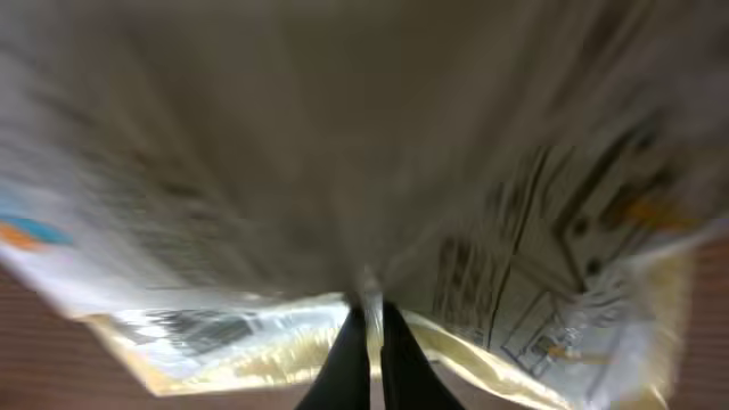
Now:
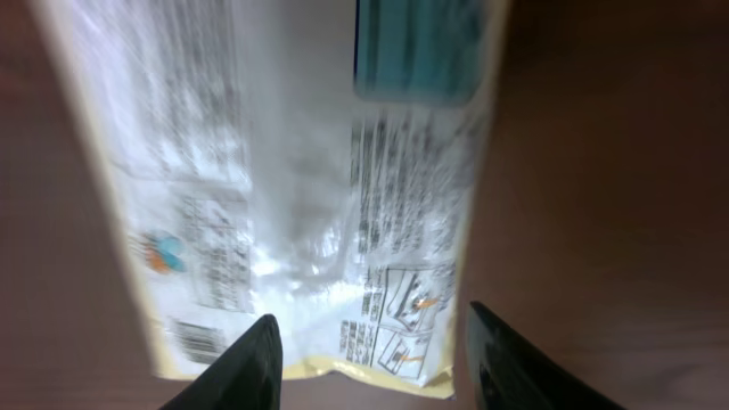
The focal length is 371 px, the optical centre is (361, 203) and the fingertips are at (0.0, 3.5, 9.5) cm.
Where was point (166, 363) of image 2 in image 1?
[146, 375]
